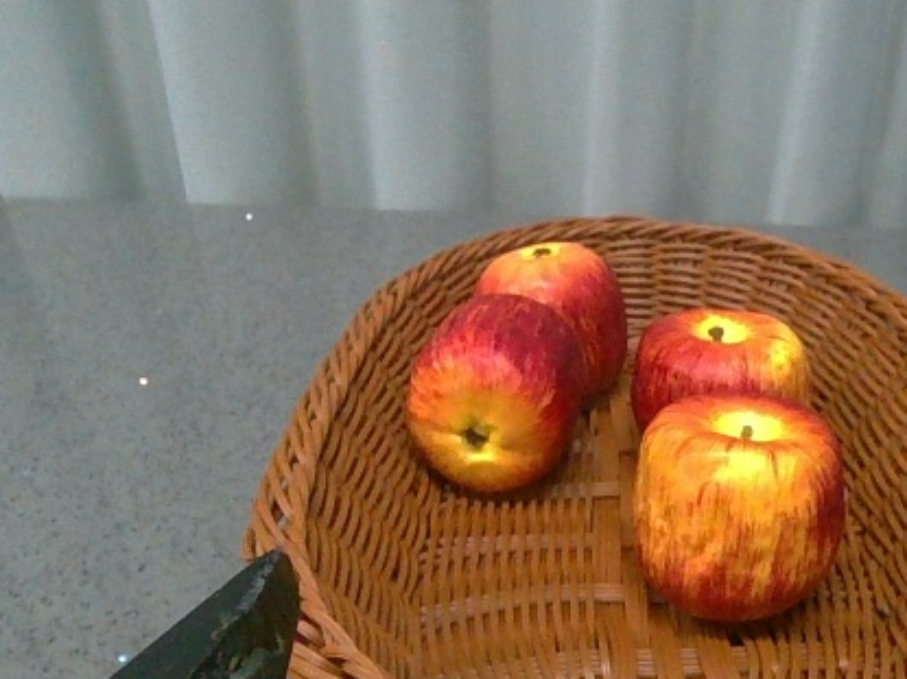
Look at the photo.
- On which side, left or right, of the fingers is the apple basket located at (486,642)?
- Left, as far as I can tell.
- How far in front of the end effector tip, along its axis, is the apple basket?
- 12.0 cm along the approach axis.
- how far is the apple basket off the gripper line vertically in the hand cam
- Offset is 14.0 cm down.
